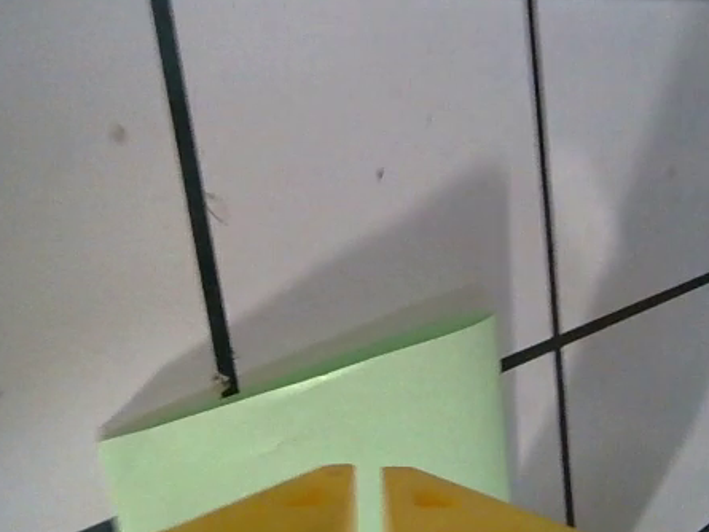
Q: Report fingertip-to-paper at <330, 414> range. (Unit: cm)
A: 5.0 cm
